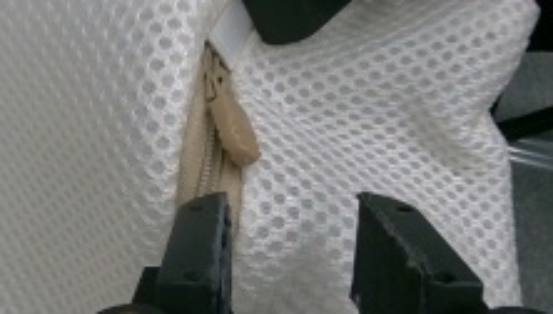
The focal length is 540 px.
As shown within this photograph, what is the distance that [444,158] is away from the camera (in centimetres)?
14.9

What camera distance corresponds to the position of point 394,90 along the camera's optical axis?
14.8cm

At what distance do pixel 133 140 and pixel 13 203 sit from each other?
47 millimetres

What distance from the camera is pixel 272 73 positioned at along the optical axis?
0.15 metres

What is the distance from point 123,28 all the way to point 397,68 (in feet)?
0.23

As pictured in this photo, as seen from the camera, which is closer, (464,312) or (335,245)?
(464,312)

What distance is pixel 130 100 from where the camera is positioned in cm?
12.9

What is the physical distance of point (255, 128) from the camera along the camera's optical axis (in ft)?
0.45

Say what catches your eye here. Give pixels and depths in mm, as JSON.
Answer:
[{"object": "zipper", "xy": [200, 160], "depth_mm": 130}]

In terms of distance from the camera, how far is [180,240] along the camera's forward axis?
0.08 meters

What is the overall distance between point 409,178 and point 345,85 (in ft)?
0.10

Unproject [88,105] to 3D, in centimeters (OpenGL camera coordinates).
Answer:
(-4.7, 1.3, -13.4)

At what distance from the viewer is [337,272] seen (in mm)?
124

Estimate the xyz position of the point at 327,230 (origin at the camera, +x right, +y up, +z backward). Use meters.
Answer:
(0.012, -0.018, -0.131)

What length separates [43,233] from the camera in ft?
0.47

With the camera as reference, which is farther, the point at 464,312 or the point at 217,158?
the point at 217,158

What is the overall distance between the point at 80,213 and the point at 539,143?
1.36 meters
